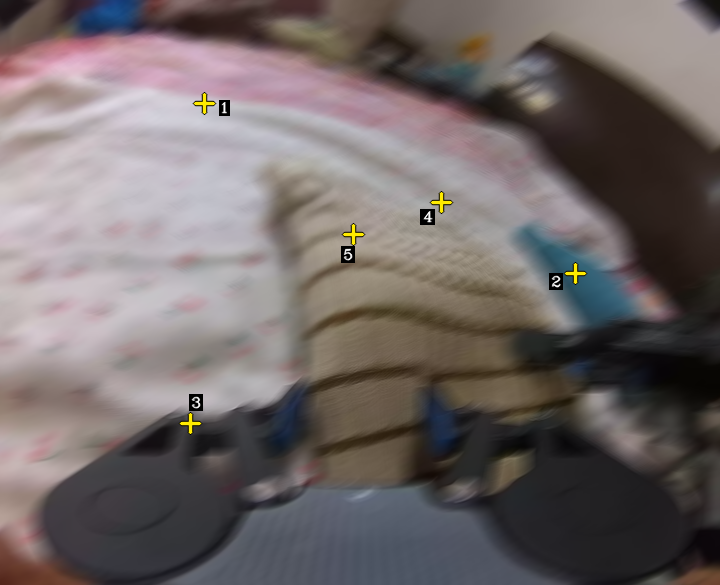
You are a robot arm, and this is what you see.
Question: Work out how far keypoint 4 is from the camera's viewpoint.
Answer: 43.7 centimetres

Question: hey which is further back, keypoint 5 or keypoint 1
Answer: Keypoint 1

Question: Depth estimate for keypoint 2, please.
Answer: 39.3 centimetres

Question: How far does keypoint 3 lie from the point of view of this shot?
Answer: 8.3 centimetres

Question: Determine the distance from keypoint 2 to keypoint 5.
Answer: 36.6 centimetres

